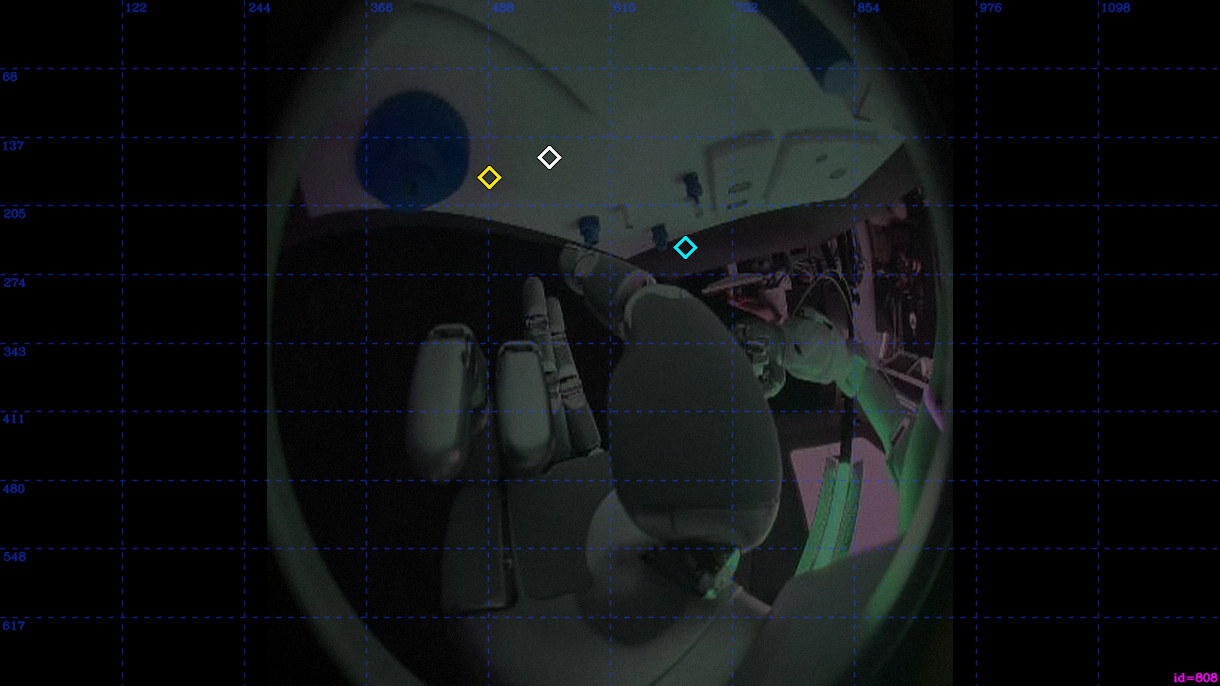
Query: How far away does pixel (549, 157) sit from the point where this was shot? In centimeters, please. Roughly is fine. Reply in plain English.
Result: 10 centimetres.
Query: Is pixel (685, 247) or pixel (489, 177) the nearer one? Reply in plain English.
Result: Pixel (489, 177), by the look of it.
